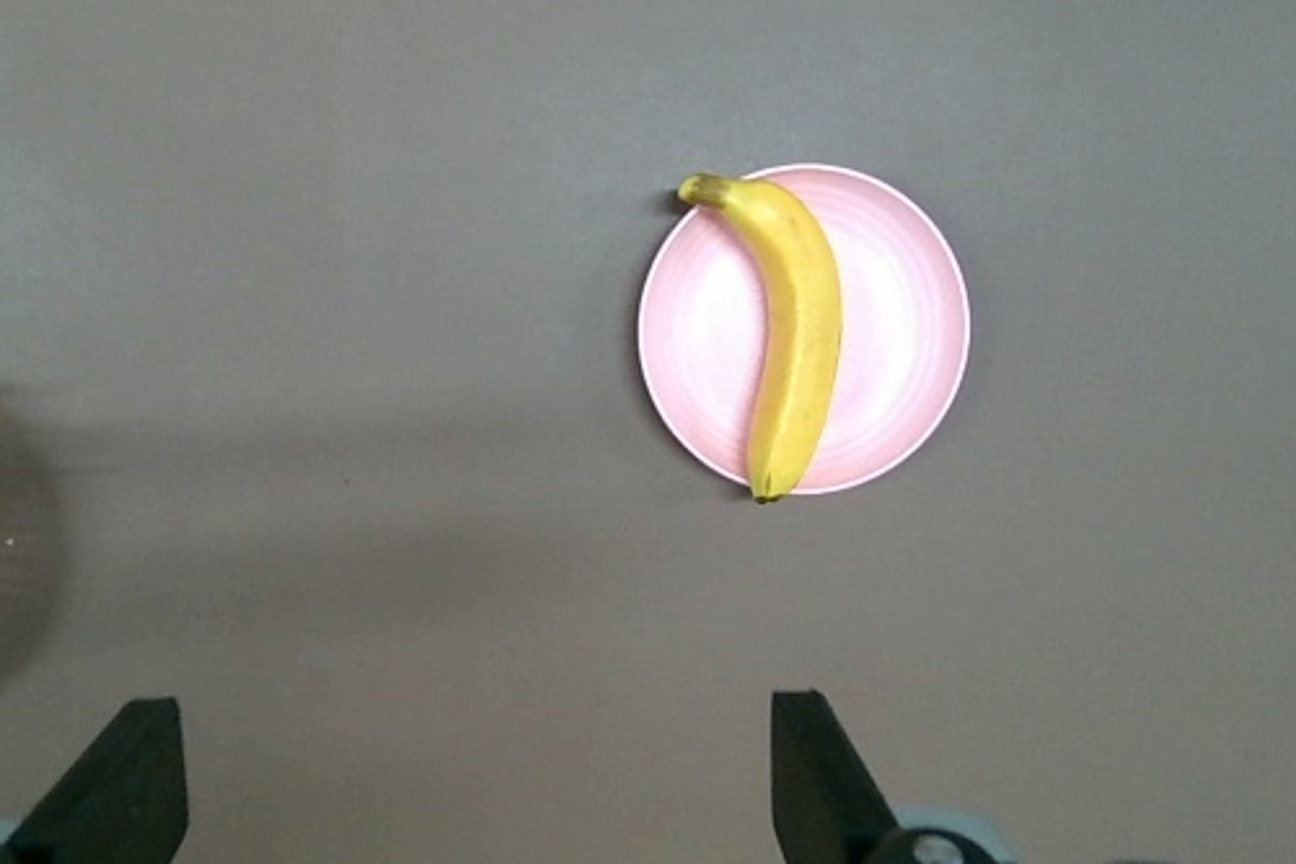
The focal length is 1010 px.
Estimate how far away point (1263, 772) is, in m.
0.626
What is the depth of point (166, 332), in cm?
62.9
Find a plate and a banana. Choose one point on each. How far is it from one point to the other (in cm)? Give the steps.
Plate: pixel (901, 332), depth ≈ 60.5 cm
Banana: pixel (785, 332), depth ≈ 58.3 cm
Gap in the image plane ≈ 7.6 cm
Depth gap = 60.5 - 58.3 = 2.2 cm
Total distance = √(gap in the image plane² + depth gap²) = √(7.6² + 2.2²) = 7.9 cm
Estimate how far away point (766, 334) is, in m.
0.609
